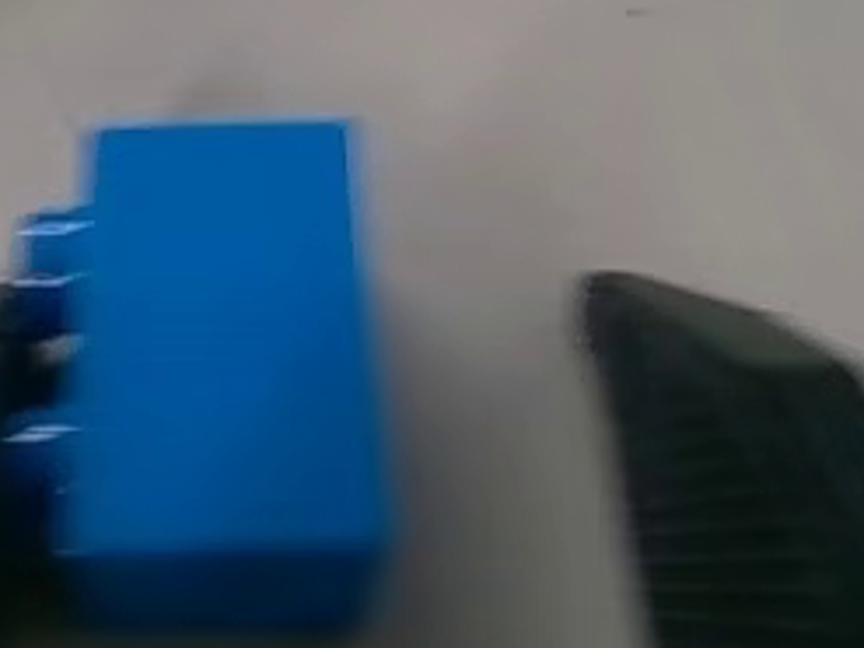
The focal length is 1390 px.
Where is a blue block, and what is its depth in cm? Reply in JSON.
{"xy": [211, 373], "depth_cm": 8.8}
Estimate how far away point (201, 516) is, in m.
0.08
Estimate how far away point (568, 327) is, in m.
0.10
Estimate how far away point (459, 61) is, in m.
0.12
